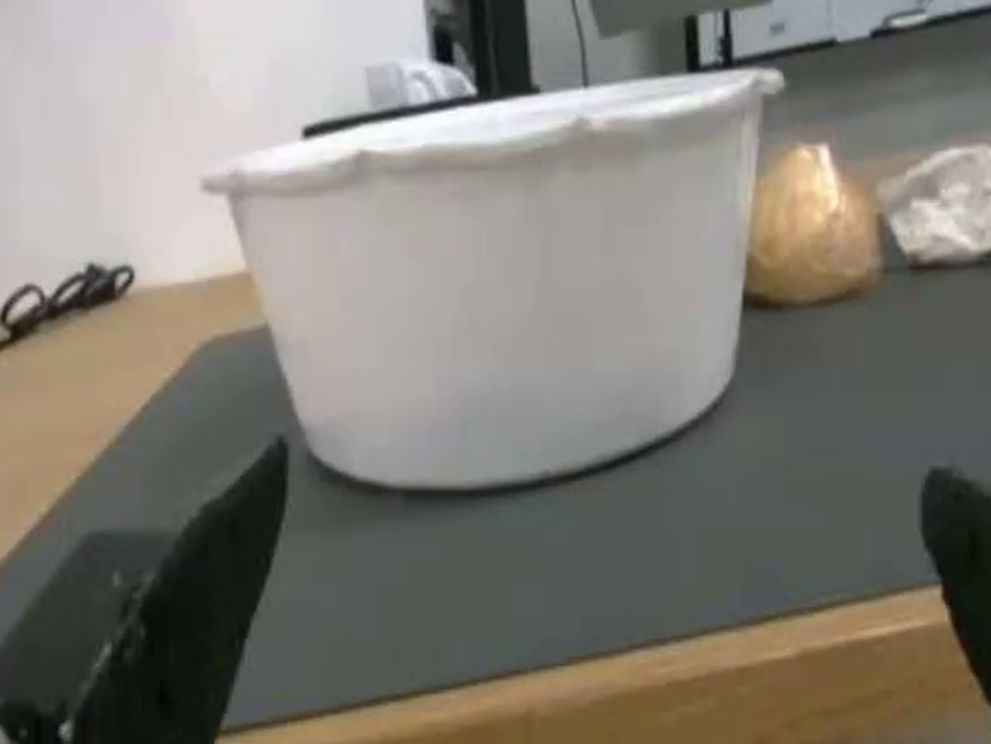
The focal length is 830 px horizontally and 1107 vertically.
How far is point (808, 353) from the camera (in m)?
0.360
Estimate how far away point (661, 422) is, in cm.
29.7
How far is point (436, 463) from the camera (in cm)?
28.4
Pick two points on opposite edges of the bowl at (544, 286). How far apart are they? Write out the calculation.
True size ≈ 17.6 cm
Edges: (270, 328), (744, 257)
Size in pixels = √((744 − 270)² + (328 − 257)²) = 479 px
